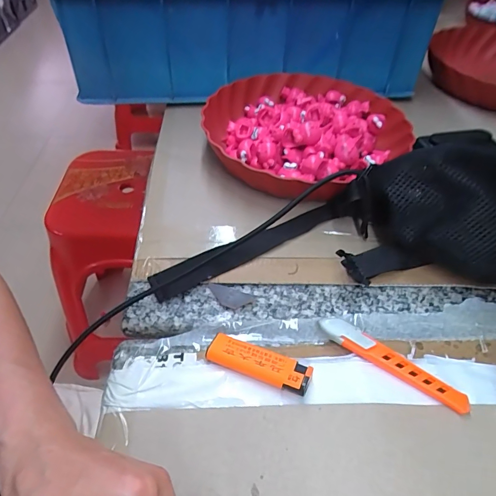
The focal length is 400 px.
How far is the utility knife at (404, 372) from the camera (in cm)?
30.7
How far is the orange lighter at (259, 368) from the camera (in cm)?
30.1
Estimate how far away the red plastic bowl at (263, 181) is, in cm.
49.0
